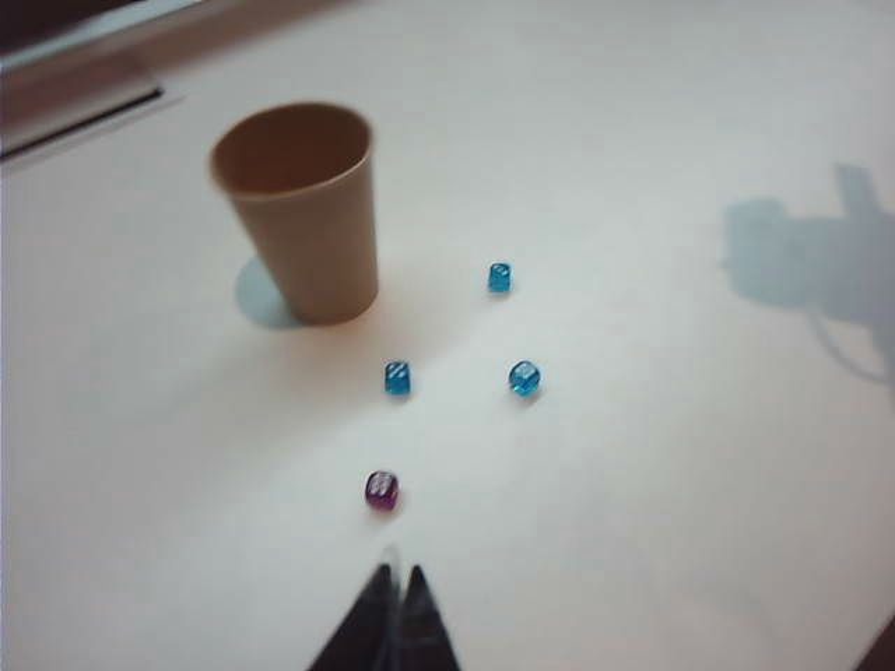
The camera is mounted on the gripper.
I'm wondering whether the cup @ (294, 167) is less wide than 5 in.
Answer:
Yes
